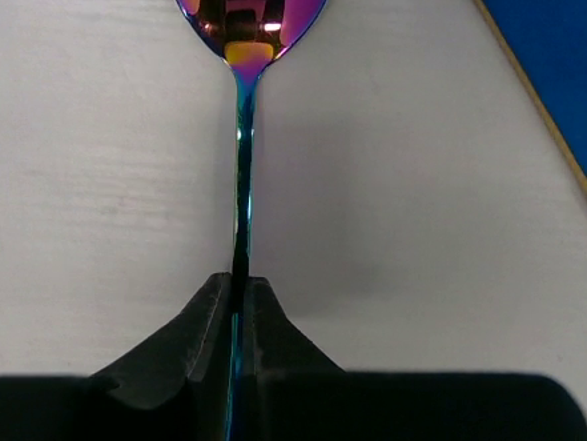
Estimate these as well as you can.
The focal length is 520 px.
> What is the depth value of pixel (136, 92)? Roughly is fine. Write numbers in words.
Five inches
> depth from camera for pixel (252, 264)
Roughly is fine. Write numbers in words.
Six inches
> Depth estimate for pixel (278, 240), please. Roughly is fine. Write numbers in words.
Six inches
